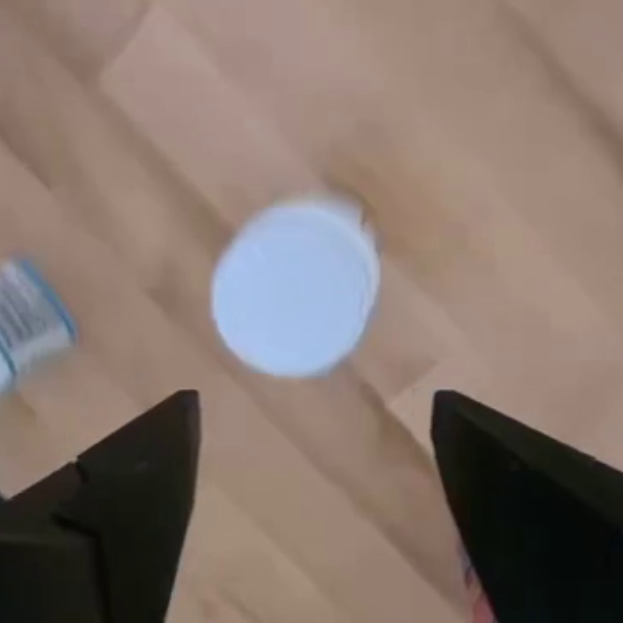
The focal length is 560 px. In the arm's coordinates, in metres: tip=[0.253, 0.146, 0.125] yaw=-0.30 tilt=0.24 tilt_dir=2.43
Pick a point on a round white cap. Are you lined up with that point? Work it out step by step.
Round white cap: at (295, 284)
Where the gripper would land: (341, 348)
Offset right in the image ≈ -0.013 m
Offset up in the image ≈ 0.016 m
Image right, in the arm's axes = (cos(yaw), sin(yaw)) = (cos(-0.30), sin(-0.30)) = (0.955, -0.296)
Image up, in the arm's axes = (-sin(yaw), cos(yaw)) = (0.296, 0.955)
Move = offset right · image right + offset up · image up = -0.013 · (0.955, -0.296) + 0.016 · (0.296, 0.955) = (-0.008, 0.019) m
Target = tip + move = (0.253, 0.146) + (-0.008, 0.019) = (0.245, 0.165) m
Distance to move = √((-0.008)² + 0.019²) = 0.021 m
Lined up (within 0.02 m)? 0.021 ≥ 0.02, so no
